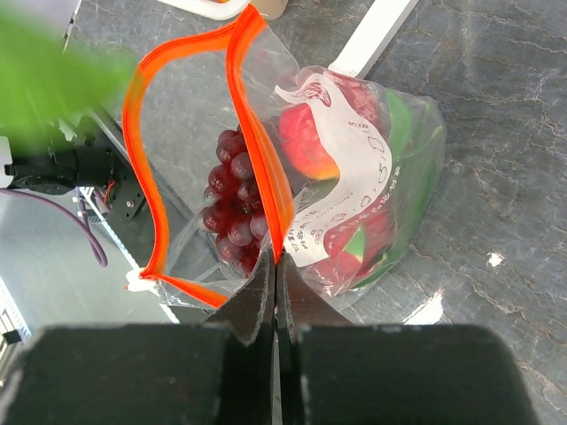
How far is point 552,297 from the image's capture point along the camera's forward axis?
285mm

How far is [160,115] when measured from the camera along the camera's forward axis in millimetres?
494

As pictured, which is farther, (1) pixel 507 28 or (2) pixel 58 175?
(2) pixel 58 175

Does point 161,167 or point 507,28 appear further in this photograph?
point 161,167

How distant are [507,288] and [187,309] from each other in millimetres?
382

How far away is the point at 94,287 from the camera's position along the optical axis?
0.591 m

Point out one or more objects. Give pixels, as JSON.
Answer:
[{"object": "orange strip", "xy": [269, 212]}]

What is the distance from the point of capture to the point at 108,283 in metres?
0.571

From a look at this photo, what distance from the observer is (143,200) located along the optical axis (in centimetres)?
51.0

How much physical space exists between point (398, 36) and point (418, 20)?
0.021 m

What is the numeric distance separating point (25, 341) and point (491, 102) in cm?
91.4

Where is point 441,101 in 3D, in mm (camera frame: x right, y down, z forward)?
(148, -104, 318)

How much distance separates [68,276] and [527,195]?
0.700 metres

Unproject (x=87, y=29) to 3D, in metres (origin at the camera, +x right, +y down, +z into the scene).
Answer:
(-0.323, -0.305, 0.568)

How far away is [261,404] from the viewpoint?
2.47 inches

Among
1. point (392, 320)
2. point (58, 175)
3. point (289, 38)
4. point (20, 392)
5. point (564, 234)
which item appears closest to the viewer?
point (20, 392)

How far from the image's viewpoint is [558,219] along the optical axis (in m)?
0.280

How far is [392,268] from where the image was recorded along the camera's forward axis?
1.136 feet
